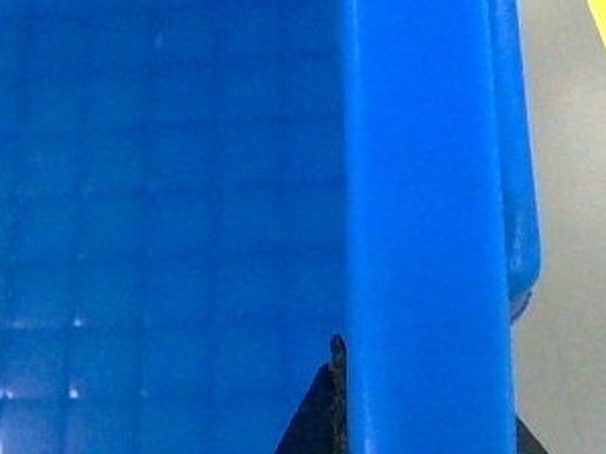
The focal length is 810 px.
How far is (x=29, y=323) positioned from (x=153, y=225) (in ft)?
0.155

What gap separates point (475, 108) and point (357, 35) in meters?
0.014

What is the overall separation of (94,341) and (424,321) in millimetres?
186

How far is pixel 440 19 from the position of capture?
0.084 m

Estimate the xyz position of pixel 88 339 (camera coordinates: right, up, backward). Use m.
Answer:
(-0.065, -0.034, -0.246)

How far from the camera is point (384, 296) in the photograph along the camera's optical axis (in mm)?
78

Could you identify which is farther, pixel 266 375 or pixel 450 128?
pixel 266 375

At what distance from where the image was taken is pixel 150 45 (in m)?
0.266

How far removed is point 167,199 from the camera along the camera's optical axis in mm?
253

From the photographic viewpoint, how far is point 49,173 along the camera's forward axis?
0.852 ft

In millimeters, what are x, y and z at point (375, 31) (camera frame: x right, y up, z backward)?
(8, 20, -84)

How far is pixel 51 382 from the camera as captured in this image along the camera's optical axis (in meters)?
0.244

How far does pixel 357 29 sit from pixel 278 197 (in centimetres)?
16.6

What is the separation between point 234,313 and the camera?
242mm

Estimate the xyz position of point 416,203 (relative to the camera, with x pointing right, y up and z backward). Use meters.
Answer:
(0.011, 0.002, -0.079)

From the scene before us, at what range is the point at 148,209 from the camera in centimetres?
25.3

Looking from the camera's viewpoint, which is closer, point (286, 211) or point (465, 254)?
point (465, 254)

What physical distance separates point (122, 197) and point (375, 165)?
18.6 centimetres

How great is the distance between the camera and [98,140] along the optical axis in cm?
26.1

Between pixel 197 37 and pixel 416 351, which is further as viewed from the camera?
pixel 197 37
